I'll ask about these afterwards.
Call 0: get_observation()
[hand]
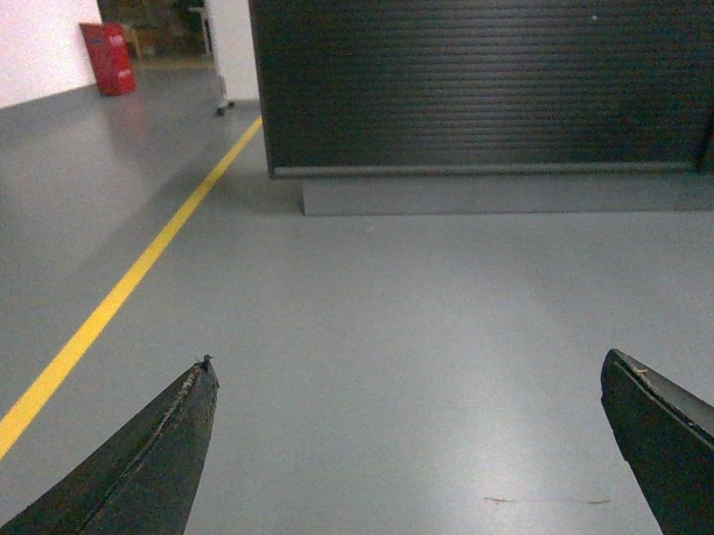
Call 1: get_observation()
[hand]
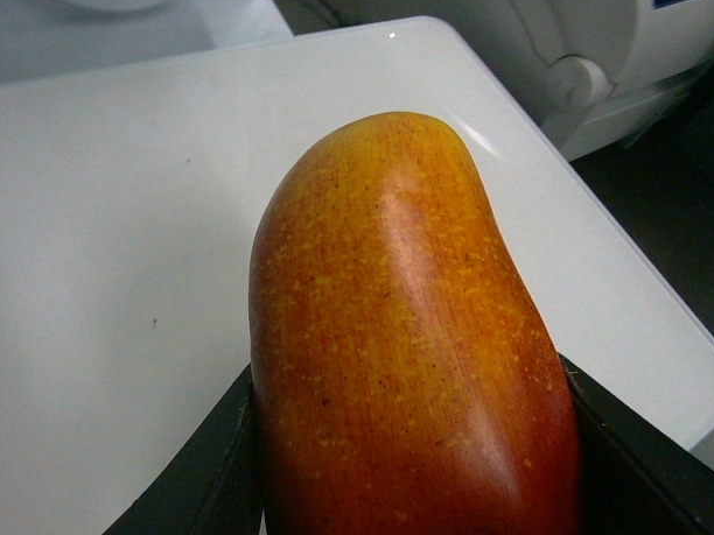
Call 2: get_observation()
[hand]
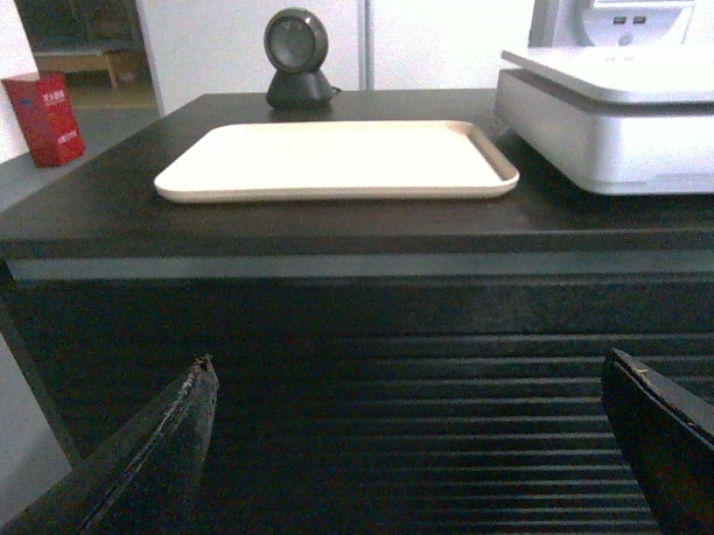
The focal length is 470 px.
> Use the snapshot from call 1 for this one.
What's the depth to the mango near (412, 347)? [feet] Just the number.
0.2
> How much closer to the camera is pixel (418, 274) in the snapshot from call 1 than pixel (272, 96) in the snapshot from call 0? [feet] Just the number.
4.6
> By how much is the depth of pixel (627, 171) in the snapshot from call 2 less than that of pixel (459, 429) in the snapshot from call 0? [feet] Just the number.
1.5
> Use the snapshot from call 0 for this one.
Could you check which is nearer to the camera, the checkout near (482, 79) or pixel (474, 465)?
pixel (474, 465)
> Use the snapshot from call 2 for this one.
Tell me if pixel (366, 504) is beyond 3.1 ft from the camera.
no
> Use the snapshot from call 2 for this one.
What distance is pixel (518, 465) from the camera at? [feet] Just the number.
1.4
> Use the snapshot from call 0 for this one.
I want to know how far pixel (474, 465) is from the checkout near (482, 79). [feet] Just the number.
3.6
